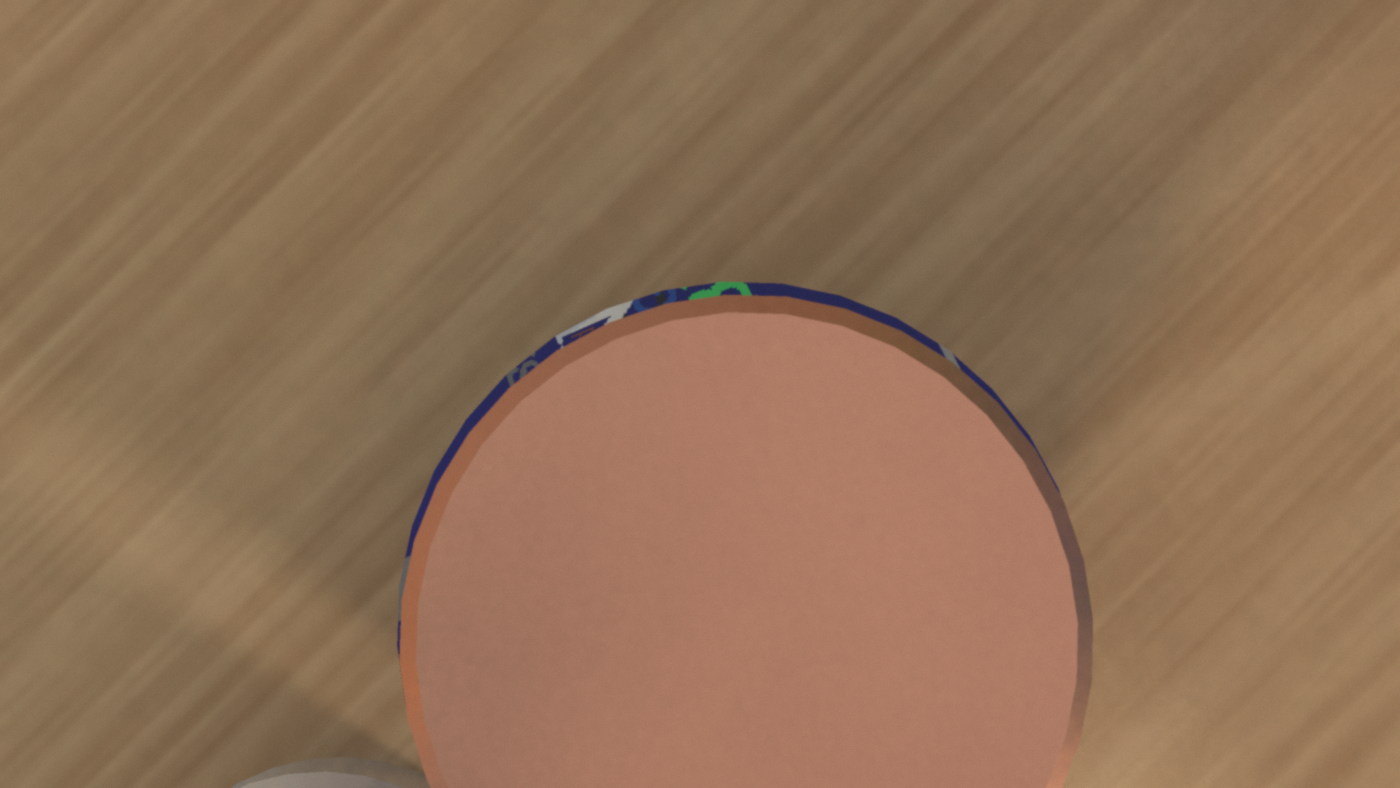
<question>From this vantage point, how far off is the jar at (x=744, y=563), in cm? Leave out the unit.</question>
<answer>19.2</answer>
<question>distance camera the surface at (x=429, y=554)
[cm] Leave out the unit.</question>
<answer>19.2</answer>
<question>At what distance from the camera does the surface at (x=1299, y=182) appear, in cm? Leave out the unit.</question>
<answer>30.5</answer>
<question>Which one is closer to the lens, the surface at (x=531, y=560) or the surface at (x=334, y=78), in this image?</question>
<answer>surface at (x=531, y=560)</answer>
